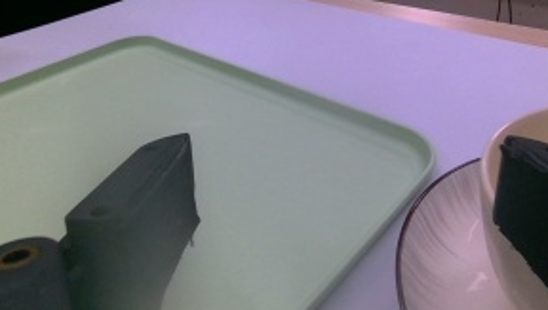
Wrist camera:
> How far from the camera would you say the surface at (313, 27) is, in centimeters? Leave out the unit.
46.8
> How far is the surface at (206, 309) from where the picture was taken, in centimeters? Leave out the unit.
20.0
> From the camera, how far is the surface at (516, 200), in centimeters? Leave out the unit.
8.2
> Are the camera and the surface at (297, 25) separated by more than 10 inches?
Yes
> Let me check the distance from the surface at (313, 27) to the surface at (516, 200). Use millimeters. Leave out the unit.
416
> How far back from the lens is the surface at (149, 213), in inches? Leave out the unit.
3.0
